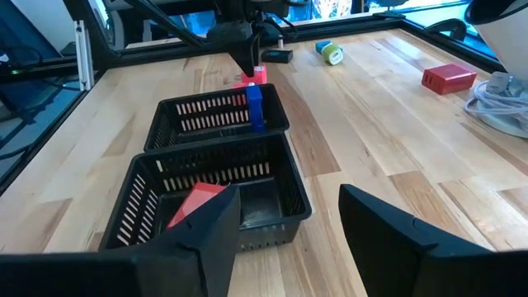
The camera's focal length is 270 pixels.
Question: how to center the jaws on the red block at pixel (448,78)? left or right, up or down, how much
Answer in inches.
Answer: right: 9.9 and up: 0.6

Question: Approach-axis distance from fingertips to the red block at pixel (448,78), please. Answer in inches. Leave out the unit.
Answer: 12.0

